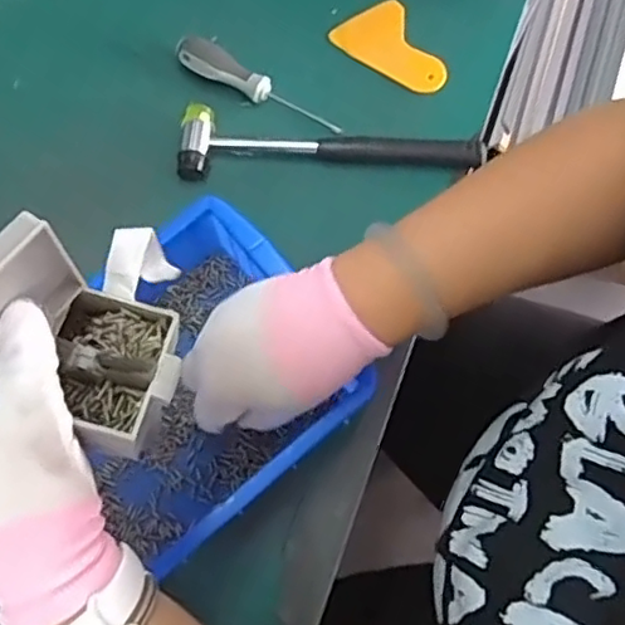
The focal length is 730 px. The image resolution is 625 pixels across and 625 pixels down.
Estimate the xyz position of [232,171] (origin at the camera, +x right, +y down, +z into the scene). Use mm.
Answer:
(-65, -113, 579)

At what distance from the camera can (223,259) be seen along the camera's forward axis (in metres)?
0.557

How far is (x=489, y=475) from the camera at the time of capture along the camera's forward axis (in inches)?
14.13

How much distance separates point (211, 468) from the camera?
513 mm

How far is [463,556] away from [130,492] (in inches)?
9.94

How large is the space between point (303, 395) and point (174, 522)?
0.149 m

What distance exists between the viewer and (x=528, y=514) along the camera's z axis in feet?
1.106

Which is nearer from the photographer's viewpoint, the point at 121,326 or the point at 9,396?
the point at 9,396

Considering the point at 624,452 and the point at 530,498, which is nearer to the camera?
the point at 624,452

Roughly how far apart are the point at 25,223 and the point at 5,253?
13 mm

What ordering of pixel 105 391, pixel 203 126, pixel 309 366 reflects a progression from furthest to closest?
pixel 203 126, pixel 309 366, pixel 105 391

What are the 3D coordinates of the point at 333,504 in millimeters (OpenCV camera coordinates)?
(15, 133, 520)

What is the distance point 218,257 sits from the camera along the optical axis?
557 mm

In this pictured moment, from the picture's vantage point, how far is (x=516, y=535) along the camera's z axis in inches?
13.25

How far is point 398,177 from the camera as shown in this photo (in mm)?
581

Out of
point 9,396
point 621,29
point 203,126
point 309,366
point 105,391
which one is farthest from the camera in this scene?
point 621,29

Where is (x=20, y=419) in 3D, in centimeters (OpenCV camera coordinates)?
(-11.3, 4.1, 28.7)

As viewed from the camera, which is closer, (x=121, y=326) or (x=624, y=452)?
(x=624, y=452)

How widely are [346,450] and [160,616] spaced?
211 millimetres

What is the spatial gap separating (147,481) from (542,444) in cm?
28.4

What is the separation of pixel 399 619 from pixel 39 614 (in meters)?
0.454

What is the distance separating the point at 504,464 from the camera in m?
0.352

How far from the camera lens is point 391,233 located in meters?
0.422
